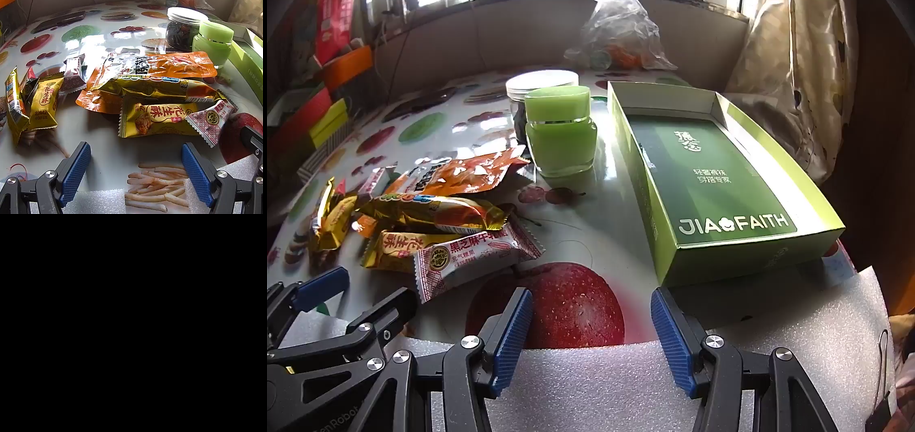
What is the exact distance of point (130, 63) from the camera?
172 millimetres

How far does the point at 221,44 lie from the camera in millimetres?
153

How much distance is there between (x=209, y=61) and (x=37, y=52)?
1.004 feet

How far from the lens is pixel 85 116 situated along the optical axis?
0.144 m

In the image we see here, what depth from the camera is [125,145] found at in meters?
0.125

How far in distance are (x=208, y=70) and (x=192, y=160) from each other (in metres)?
0.104

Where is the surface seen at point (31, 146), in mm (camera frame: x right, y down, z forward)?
(-104, 41, 122)

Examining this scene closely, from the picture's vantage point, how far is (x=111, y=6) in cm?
42.5

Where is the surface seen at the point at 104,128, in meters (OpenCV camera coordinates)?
(-0.026, 0.020, 0.136)

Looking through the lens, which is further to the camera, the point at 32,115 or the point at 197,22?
the point at 197,22

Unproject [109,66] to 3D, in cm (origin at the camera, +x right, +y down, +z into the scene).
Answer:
(-2.8, -5.1, 17.8)

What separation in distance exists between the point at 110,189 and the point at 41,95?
11.7 centimetres

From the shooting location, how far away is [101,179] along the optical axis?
10.7cm

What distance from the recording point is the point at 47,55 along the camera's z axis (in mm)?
227

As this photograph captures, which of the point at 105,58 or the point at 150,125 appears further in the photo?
the point at 105,58

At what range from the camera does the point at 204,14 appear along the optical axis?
0.397 m

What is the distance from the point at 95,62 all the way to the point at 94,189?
0.165 metres

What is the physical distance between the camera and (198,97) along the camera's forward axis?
0.433 feet

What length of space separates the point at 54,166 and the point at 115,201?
0.063 meters

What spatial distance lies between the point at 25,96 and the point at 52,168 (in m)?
0.095

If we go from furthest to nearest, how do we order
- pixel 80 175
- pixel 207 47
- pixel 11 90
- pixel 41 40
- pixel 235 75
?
pixel 41 40
pixel 235 75
pixel 207 47
pixel 11 90
pixel 80 175

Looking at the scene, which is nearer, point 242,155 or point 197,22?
point 242,155

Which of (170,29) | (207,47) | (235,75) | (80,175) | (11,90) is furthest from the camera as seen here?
(170,29)
